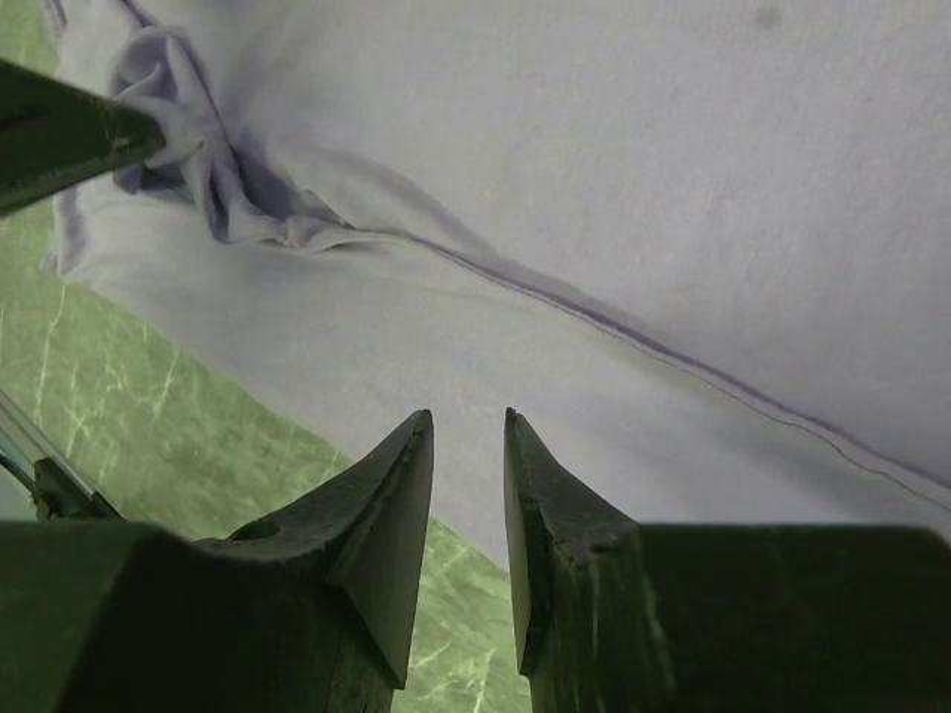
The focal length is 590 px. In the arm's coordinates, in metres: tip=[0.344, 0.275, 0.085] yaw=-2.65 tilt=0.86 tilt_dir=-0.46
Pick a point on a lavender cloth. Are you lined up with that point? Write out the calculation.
Lavender cloth: at (648, 223)
Going straight down, the gripper lands at: (584, 372)
Error right in the image ≈ 0.021 m
Error up in the image ≈ 0.051 m
Image right, in the arm's axes = (cos(yaw), sin(yaw)) = (cos(-2.65), sin(-2.65)) = (-0.882, -0.472)
Image up, in the arm's axes = (-sin(yaw), cos(yaw)) = (0.472, -0.882)
Move = error right × image right + error up × image up = 0.021 × (-0.882, -0.472) + 0.051 × (0.472, -0.882) = (0.006, -0.055) m
New position = tip + move = (0.344, 0.275) + (0.006, -0.055) = (0.350, 0.220) m
Distance to move = √(0.006² + (-0.055)²) = 0.055 m
Lined up (within 0.02 m)? 0.055 ≥ 0.02, so no
